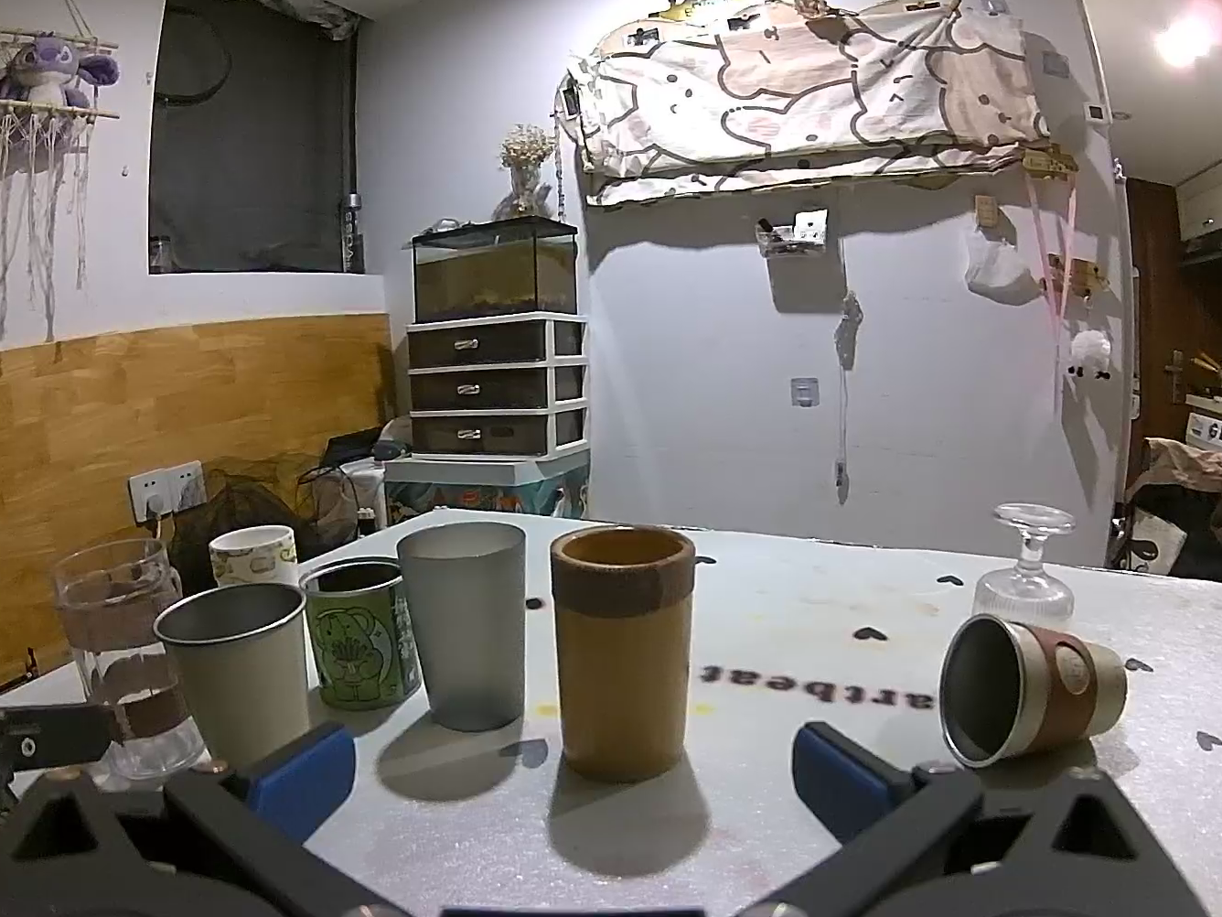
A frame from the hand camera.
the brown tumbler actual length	13 cm
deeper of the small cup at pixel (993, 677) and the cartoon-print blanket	the cartoon-print blanket
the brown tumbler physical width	6 cm
